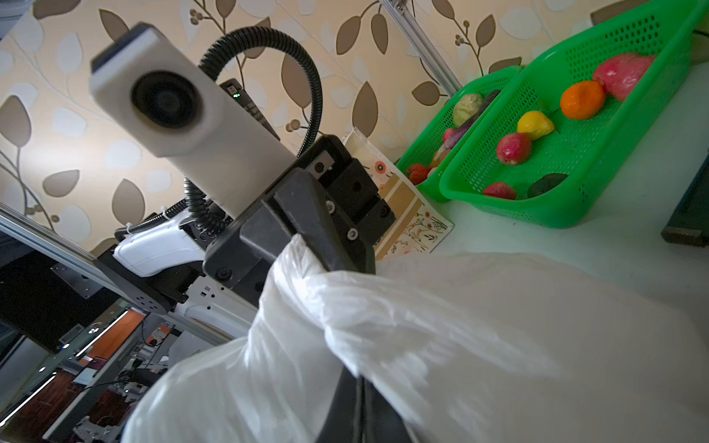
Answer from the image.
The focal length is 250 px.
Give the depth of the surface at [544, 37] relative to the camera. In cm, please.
51.3 centimeters

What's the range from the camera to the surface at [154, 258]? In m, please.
0.319 meters

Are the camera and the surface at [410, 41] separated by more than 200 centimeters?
Nope

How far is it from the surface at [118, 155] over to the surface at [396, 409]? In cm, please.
84.0 centimeters

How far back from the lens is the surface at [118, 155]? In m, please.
0.608 meters

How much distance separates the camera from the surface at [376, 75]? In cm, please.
74.7 centimeters

